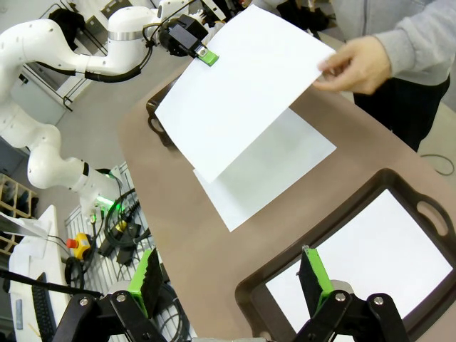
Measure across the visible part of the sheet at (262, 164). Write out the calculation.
Actual span ≈ 29.4 cm
Opposite edges: (211, 201), (313, 129)
Span in pixels = √((313 - 211)² + (201 - 129)²) = 125 px
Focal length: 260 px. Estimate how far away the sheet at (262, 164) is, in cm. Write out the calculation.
Depth = focal length · actual span / span in pixels = 260 · 29.4 / 125 = 61.2 cm
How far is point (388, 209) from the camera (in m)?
0.416
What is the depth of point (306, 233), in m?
0.457
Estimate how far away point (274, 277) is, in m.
0.455
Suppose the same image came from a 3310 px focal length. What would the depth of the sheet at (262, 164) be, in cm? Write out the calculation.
Depth = focal length · actual span / span in pixels = 3310 · 29.4 / 125 = 778.5 cm
